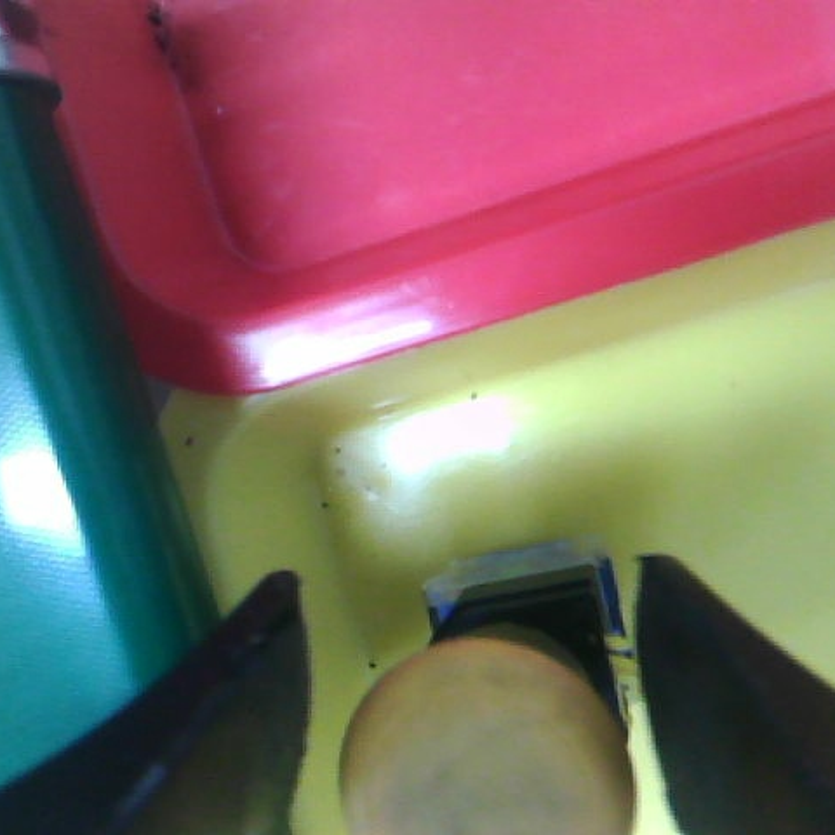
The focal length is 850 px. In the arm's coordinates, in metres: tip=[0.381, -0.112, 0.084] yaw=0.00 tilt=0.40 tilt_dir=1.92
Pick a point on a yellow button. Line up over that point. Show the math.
Yellow button: at (496, 747)
Where the gripper would land: (478, 630)
Error right in the picture ≈ 0.003 m
Error up in the picture ≈ -0.013 m
Picture right, in the arm's axes = (cos(yaw), sin(yaw)) = (cos(0.00), sin(0.00)) = (1.000, 0.000)
Picture up, in the arm's axes = (-sin(yaw), cos(yaw)) = (0.000, 1.000)
Move = error right * picture right + error up * picture up = 0.003 * (1.000, 0.000) + (-0.013) * (0.000, 1.000) = (0.003, -0.013) m
New position = tip + move = (0.381, -0.112) + (0.003, -0.013) = (0.384, -0.125) m
Distance to move = sqrt(0.003^2 + (-0.013)^2) = 0.013 m
Already lined up (within 0.02 m)? 0.013 < 0.02, so yes
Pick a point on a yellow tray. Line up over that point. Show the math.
Yellow tray: at (814, 453)
Where the gripper would land: (478, 630)
Error right in the picture ≈ 0.061 m
Error up in the picture ≈ 0.019 m
Picture right, in the arm's axes = (cos(yaw), sin(yaw)) = (cos(0.00), sin(0.00)) = (1.000, 0.000)
Picture up, in the arm's axes = (-sin(yaw), cos(yaw)) = (0.000, 1.000)
Move = error right * picture right + error up * picture up = 0.061 * (1.000, 0.000) + 0.019 * (0.000, 1.000) = (0.061, 0.019) m
New position = tip + move = (0.381, -0.112) + (0.061, 0.019) = (0.442, -0.093) m
Distance to move = sqrt(0.061^2 + 0.019^2) = 0.064 m
Already lined up (within 0.02 m)? 0.064 >= 0.02, so no
